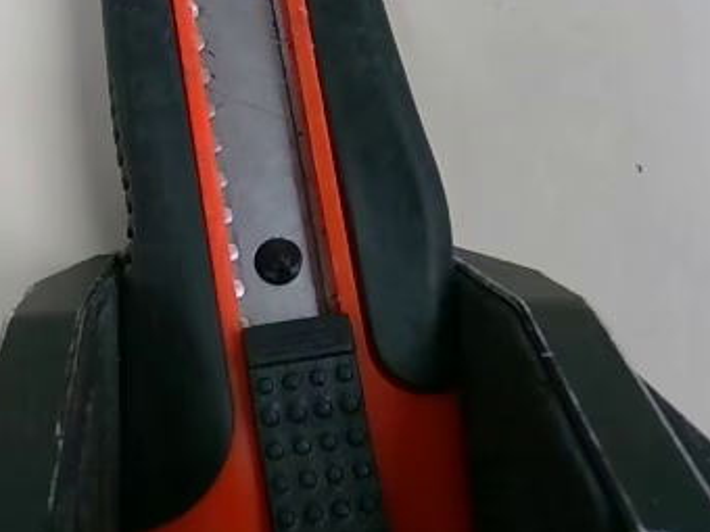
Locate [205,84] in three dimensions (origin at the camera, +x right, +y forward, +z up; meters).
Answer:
(-0.017, 0.089, 0.020)

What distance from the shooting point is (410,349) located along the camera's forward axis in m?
0.082

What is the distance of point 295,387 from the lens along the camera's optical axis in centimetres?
8.1

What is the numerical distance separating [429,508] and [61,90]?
0.223 ft

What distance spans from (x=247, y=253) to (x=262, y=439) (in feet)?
0.062

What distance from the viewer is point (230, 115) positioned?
89 millimetres

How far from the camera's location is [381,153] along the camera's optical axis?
8.7 centimetres

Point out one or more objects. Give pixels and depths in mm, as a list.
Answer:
- utility knife [239,99]: 89 mm

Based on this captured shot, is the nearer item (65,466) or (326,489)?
(65,466)

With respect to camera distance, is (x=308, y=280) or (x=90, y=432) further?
(x=308, y=280)

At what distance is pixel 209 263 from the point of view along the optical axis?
81mm

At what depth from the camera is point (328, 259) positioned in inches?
3.33

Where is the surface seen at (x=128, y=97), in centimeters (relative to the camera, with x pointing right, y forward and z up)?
(-2.4, 8.6, 1.8)

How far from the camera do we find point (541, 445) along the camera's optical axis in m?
0.068

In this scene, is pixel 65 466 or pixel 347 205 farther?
pixel 347 205

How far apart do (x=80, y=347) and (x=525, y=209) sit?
2.65 inches

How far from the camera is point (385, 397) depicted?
0.082m
